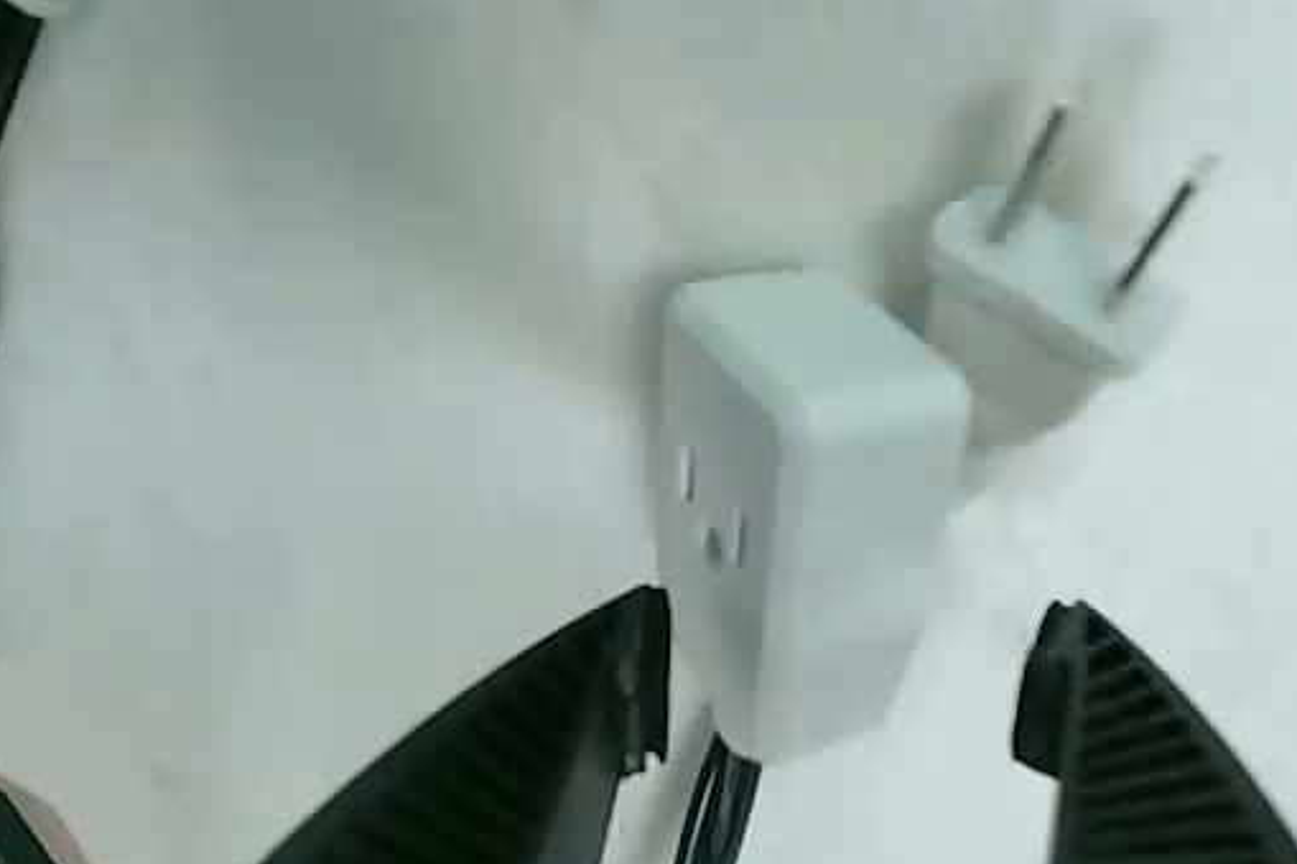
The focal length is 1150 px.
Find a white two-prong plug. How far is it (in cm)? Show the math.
Pixel: (1035, 314)
Edge pixels: (933, 234), (1171, 325)
Size in the image = √((1171 - 933)² + (325 - 234)²) = 255 px
Actual size ≈ 2.6 cm
Distance from the camera = focal length × actual size / size in the image = 1150 × 2.6 / 255 = 11.7 cm
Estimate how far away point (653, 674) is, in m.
0.13
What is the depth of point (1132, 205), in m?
0.12
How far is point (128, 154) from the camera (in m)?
0.14
